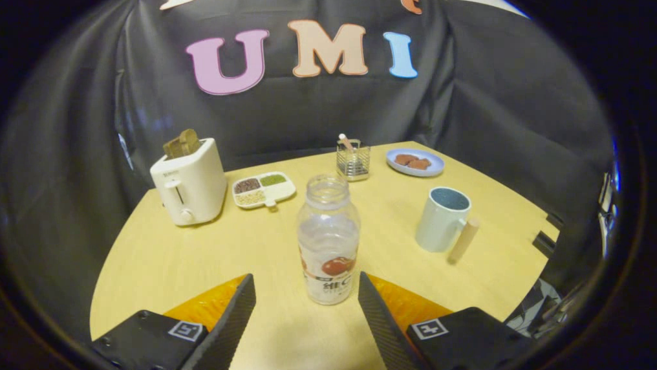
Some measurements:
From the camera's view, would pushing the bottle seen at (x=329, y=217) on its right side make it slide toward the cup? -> No
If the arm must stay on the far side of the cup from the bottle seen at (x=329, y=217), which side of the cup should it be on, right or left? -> Right
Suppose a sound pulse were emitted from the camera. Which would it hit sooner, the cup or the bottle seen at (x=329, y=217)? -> The bottle
